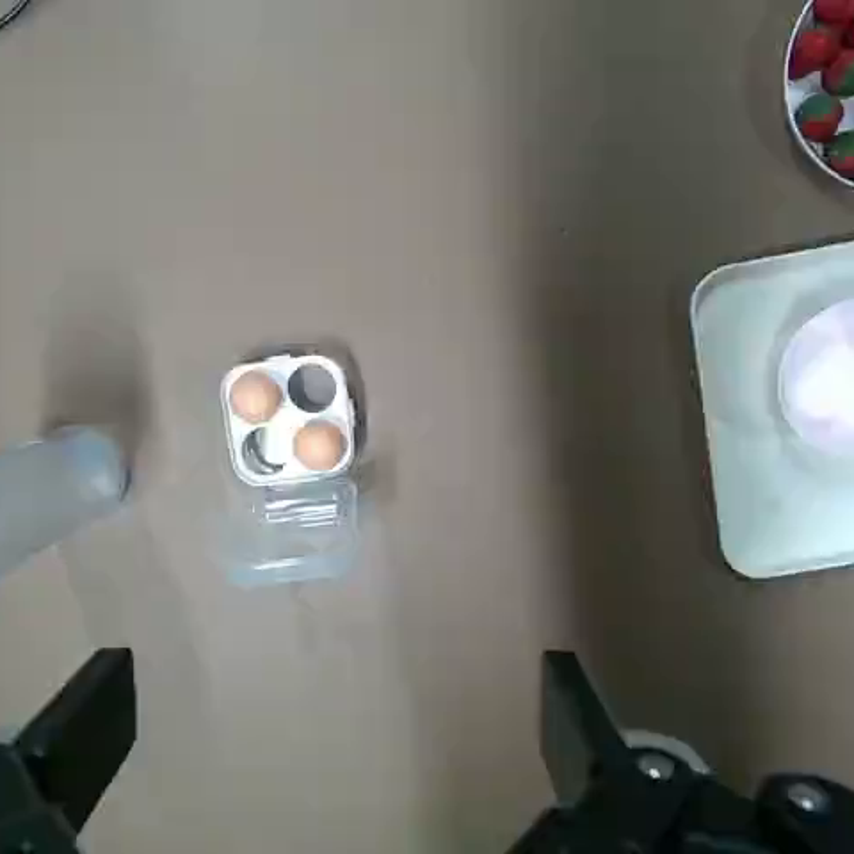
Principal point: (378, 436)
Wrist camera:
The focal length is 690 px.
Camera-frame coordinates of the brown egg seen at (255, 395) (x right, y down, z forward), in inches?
-3.9, -1.3, 21.9

